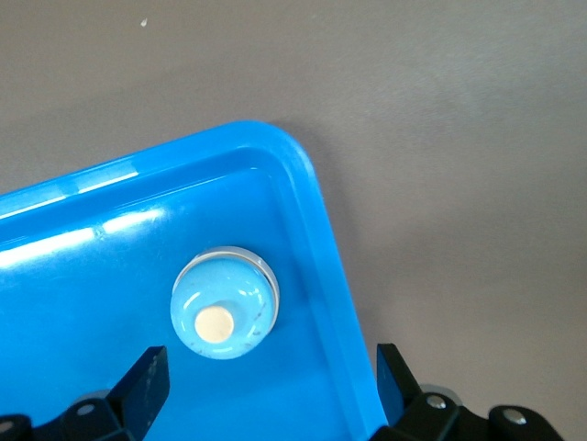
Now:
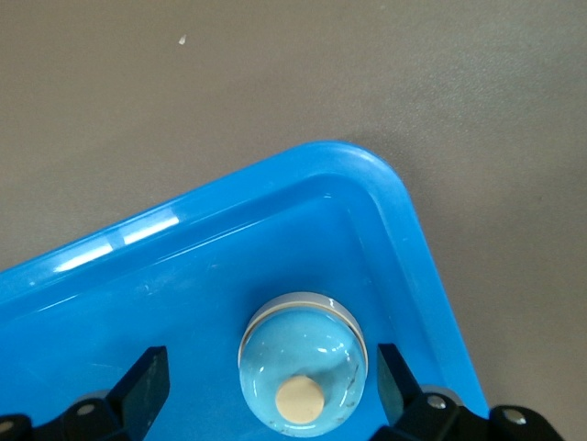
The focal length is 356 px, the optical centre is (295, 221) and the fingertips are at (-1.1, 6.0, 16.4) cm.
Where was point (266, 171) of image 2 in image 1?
[204, 140]
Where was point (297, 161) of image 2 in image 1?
[230, 135]
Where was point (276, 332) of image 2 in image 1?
[204, 273]
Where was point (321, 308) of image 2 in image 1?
[245, 259]
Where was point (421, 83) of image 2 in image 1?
[340, 82]
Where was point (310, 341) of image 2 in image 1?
[231, 282]
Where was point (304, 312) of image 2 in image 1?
[229, 260]
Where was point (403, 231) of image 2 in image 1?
[309, 203]
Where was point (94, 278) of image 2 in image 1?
[50, 221]
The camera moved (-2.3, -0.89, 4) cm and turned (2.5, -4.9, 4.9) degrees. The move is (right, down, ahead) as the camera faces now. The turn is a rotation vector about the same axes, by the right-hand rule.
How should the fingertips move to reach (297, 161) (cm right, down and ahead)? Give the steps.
In image 1: (230, 135)
Lens distortion: small
With the camera's turn undone = (230, 135) rotated by (-2.5, 4.9, -4.9) degrees = (255, 157)
Shift in x = 255 - 297 = -42 px
Pixels from centre = 255 - 295 = -40 px
Depth = (focal length × move right - pixels from centre × move ahead) / shift = (356 × (-2.3) - (-40) × 4) / (-42) = (-818.8 - (-160)) / (-42) = -658.8 / (-42) = 15.7 cm
Right of the camera = (x - centre x) × depth / focal length = (297 - 295) × 15.7 / 356 = 0.1 cm
Down from the camera = (y - centre y) × depth / focal length = (161 - 221) × 15.7 / 356 = -2.6 cm
From the fingertips = (right, down, depth) - fingertips = (0.1, -2.6, 15.7) - (-1.1, 6.0, 16.4) = (1.2, -8.6, -0.7) cm
Between the fingers? no
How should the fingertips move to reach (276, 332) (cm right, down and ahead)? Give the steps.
In image 1: (204, 273)
Lens distortion: small
With the camera's turn undone = (204, 273) rotated by (-2.5, 4.9, -4.9) degrees = (241, 294)
Shift in y = 294 - 332 = -38 px
Pixels from centre = 294 - 221 = 73 px
Depth = (focal length × move down - pixels from centre × move ahead) / shift = (356 × (-0.89) - 73 × 4) / (-38) = (-316.84 - 292) / (-38) = -608.84 / (-38) = 16.0 cm
Right of the camera = (x - centre x) × depth / focal length = (276 - 295) × 16.0 / 356 = -0.9 cm
Down from the camera = (y - centre y) × depth / focal length = (332 - 221) × 16.0 / 356 = 5.0 cm
From the fingertips = (right, down, depth) - fingertips = (-0.9, 5.0, 16.0) - (-1.1, 6.0, 16.4) = (0.2, -1.0, -0.4) cm
Between the fingers? maybe
